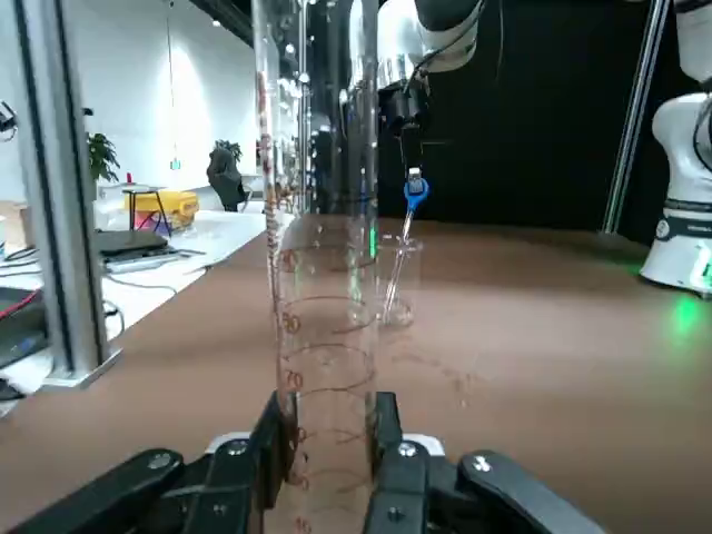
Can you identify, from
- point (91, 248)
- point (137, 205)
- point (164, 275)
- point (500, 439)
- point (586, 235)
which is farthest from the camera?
point (586, 235)

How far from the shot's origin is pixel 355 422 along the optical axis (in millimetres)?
125

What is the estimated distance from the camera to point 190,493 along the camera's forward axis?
0.089 metres

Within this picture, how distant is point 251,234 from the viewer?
121.0 cm

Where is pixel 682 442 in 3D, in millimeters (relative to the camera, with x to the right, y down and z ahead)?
(310, 161, 408)

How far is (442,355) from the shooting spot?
0.558 metres

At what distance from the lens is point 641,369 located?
546 millimetres

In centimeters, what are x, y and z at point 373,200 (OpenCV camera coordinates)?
(0.4, -1.9, 11.2)

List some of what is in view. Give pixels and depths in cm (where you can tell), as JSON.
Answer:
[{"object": "upright graduated cylinder", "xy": [324, 367], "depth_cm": 11.8}, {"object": "tall clear graduated cylinder", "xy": [328, 334]}]

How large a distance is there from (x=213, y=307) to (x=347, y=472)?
0.590 metres

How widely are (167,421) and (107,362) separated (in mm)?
133

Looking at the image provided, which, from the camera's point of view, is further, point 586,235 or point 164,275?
point 586,235

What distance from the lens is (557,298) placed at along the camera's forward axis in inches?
31.64

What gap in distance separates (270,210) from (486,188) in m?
1.535

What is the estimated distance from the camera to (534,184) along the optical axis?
152.7 cm

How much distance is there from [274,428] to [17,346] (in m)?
0.514

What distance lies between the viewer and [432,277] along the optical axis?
2.918ft

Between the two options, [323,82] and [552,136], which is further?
[552,136]
